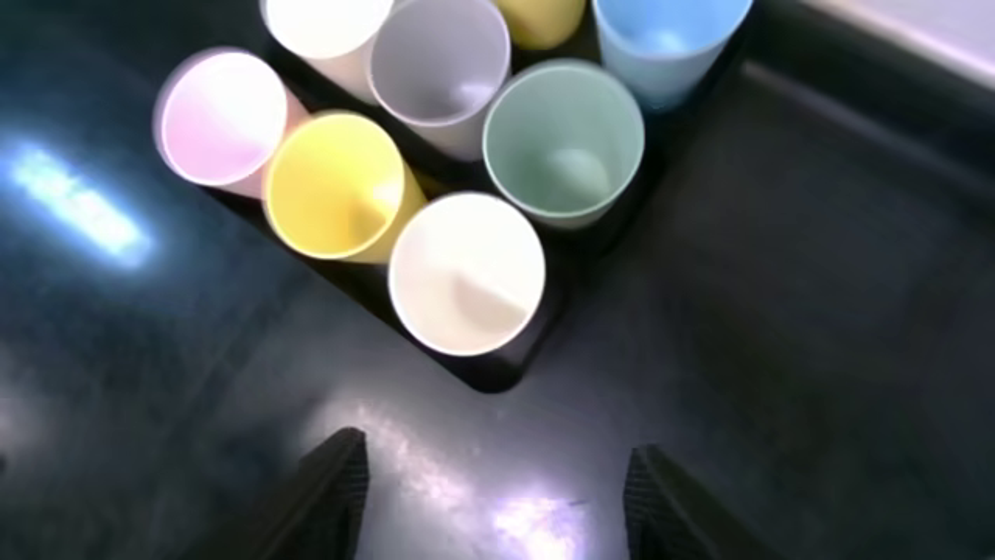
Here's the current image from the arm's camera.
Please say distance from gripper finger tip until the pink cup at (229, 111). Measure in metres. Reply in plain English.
0.285 meters.
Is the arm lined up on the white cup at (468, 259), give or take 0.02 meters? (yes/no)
no
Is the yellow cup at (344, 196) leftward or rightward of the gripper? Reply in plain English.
Hmm, left.
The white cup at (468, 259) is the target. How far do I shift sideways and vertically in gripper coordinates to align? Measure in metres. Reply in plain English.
The gripper should go 0.017 meters left and 0.037 meters down.
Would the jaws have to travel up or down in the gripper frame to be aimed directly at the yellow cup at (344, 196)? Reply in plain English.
Shift down.
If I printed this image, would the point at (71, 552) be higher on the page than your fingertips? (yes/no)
No.
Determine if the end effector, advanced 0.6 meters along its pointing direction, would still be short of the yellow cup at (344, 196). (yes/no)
no
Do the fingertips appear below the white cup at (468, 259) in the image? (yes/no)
Yes.
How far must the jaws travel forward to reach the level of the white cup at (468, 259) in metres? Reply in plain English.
Roughly 0.169 meters ahead of the tips.
